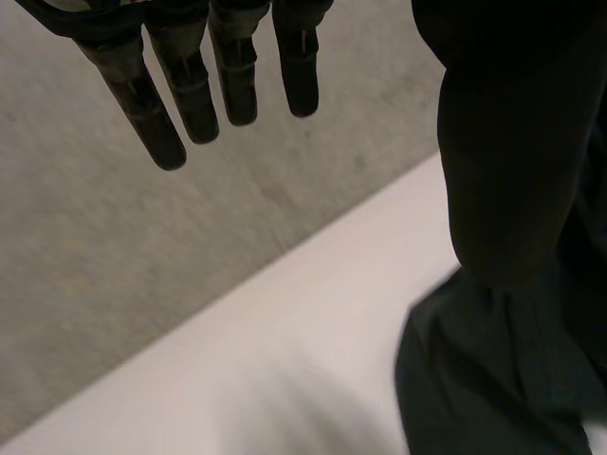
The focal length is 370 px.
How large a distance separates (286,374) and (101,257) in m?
0.35

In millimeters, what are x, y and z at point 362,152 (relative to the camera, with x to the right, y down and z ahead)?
(113, -153, 725)

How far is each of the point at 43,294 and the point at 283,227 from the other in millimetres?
374

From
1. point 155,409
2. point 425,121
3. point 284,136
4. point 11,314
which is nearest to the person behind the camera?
point 155,409

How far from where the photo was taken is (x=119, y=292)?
22.15 inches

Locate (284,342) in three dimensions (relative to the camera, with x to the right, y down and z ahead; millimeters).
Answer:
(-23, 125, 416)

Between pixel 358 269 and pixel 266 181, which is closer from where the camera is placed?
pixel 358 269

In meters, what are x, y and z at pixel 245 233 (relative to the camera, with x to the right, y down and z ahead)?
(-0.102, 0.005, 0.640)

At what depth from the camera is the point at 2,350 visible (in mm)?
507

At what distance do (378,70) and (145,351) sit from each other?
2.139 feet

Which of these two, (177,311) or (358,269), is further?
(177,311)

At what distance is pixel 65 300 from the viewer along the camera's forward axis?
0.53m

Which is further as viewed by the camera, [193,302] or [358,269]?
[193,302]

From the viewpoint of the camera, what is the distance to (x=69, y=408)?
20.65 inches

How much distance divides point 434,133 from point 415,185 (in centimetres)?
19.0

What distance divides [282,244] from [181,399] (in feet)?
1.06

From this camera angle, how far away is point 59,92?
505 mm

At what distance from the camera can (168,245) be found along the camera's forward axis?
587 mm

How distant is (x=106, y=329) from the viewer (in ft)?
1.84

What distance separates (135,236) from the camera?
0.56 meters

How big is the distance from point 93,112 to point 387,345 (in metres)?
0.50

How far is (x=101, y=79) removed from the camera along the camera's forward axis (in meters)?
0.52

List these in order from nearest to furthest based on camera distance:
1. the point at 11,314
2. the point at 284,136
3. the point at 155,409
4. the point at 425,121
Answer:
the point at 155,409 < the point at 11,314 < the point at 284,136 < the point at 425,121
